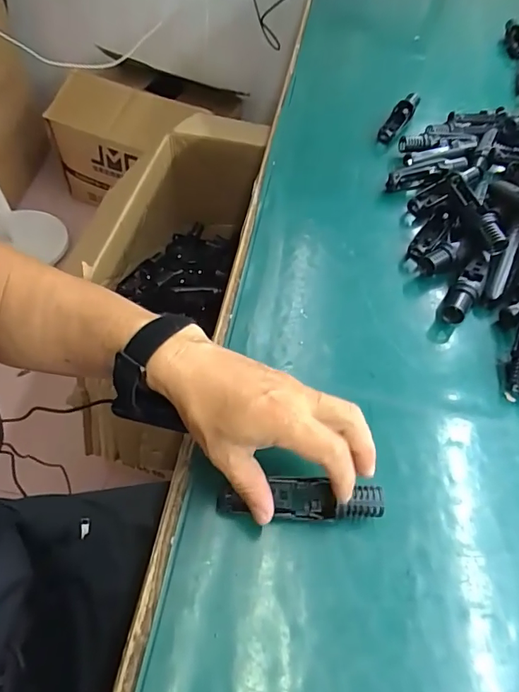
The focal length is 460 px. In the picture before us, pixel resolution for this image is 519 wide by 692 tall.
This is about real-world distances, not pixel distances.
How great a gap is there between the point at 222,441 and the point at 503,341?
0.349 m

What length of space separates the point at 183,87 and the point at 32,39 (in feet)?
1.666

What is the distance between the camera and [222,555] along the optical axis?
0.342 metres

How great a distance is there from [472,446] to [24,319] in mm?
388

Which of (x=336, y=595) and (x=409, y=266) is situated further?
(x=409, y=266)

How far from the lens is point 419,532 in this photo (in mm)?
366

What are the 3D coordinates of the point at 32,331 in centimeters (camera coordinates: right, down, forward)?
(-17.0, -1.1, 35.0)

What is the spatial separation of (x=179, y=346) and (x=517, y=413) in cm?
33.4

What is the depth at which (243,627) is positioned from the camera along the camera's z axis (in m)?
0.316

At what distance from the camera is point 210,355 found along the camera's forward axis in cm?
32.7

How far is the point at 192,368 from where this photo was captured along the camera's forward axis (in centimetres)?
31.5

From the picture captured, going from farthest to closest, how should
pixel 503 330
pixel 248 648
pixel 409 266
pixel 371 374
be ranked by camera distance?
pixel 409 266 → pixel 503 330 → pixel 371 374 → pixel 248 648

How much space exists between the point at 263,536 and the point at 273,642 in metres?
0.068

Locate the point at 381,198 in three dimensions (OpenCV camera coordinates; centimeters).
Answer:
(16.6, -20.1, 62.0)

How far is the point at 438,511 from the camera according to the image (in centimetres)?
37.7

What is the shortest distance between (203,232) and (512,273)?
69.9cm

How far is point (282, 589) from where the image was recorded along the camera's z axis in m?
0.332

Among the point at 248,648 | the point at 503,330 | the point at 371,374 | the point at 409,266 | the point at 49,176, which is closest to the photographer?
the point at 248,648

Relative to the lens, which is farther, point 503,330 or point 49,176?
point 49,176

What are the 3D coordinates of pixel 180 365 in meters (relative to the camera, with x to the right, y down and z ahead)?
(-0.053, 0.013, 0.313)

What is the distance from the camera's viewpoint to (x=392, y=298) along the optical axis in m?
0.525

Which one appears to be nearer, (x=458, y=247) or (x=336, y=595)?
(x=336, y=595)

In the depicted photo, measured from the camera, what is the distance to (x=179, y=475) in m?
0.372
